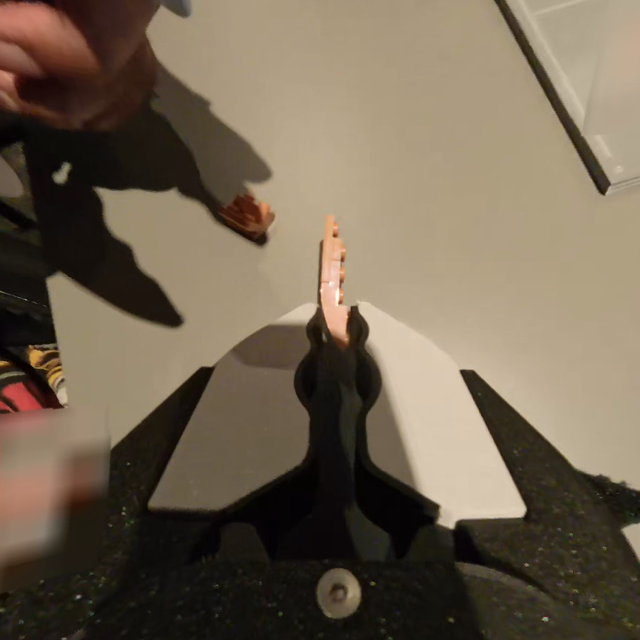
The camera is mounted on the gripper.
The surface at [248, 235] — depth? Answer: 6.6 inches
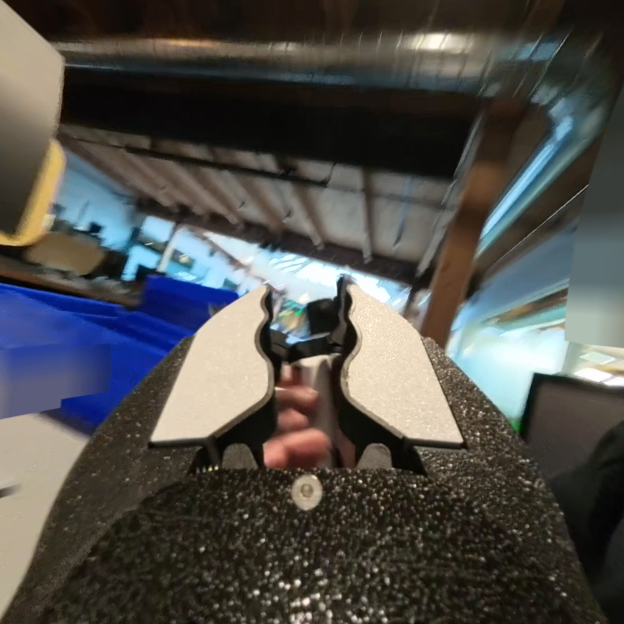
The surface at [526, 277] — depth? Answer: 143.1 inches
